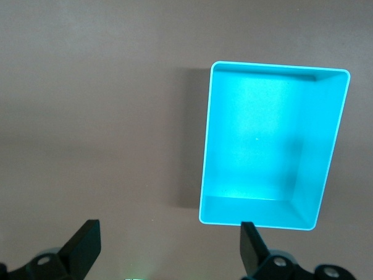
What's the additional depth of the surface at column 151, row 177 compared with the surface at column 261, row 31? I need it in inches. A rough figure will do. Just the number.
4
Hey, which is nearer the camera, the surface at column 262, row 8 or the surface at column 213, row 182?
surface at column 262, row 8
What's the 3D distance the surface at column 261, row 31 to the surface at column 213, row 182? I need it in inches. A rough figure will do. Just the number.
14
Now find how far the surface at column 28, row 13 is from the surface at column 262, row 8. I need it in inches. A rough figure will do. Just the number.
19
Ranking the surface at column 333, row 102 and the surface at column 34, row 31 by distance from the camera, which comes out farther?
surface at column 34, row 31
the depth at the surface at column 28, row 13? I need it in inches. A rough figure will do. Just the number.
19
